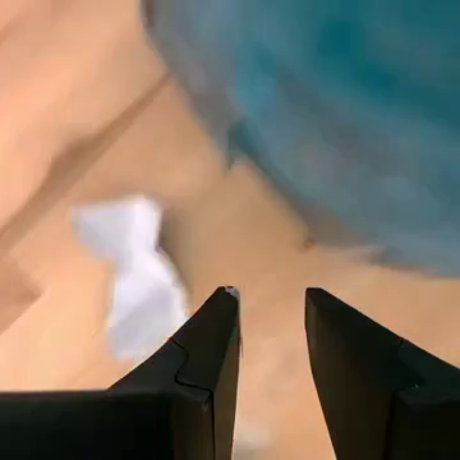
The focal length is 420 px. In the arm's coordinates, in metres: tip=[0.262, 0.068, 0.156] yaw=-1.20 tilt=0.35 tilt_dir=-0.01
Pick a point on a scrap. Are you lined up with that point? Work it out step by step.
Scrap: at (132, 261)
Spot straight below the gripper: (222, 257)
Offset right in the picture ≈ -0.058 m
Offset up in the picture ≈ -0.002 m
Picture right, in the arm's axes = (cos(yaw), sin(yaw)) = (cos(-1.20), sin(-1.20)) = (0.362, -0.932)
Picture up, in the arm's axes = (-sin(yaw), cos(yaw)) = (0.932, 0.362)
Move = offset right × picture right + offset up × picture up = -0.058 × (0.362, -0.932) + (-0.002) × (0.932, 0.362) = (-0.023, 0.053) m
New position = tip + move = (0.262, 0.068) + (-0.023, 0.053) = (0.239, 0.121) m
Distance to move = √((-0.023)² + 0.053²) = 0.058 m
Lined up (within 0.02 m)? 0.058 ≥ 0.02, so no
